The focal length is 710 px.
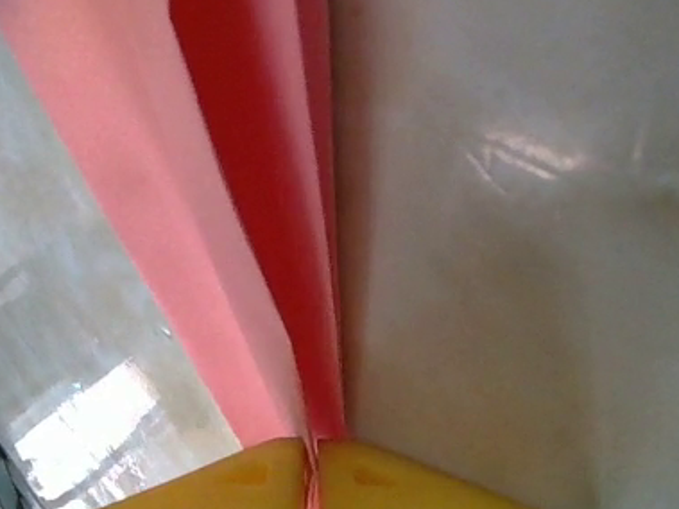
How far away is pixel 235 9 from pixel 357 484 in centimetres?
5.1

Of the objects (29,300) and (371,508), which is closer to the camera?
(371,508)

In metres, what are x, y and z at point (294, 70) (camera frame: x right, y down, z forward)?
(-0.004, -0.017, 0.065)

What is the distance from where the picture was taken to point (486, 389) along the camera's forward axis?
0.069 m

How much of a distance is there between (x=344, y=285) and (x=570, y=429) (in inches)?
1.07

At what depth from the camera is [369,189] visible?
68 mm

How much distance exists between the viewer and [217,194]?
0.085 metres

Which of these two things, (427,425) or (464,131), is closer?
(464,131)

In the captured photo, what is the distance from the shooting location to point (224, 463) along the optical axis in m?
0.082

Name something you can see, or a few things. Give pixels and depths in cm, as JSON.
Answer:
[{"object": "paper", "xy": [260, 126], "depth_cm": 7.2}]

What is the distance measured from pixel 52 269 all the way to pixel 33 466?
17.5 cm

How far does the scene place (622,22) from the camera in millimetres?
44

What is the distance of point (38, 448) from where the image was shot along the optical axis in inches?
10.38

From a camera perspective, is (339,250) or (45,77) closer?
(339,250)

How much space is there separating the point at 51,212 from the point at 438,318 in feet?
0.319

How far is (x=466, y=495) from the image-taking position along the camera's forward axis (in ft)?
0.246

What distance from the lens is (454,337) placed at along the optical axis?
69mm

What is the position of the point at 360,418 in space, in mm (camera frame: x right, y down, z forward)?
(3, 20, 88)
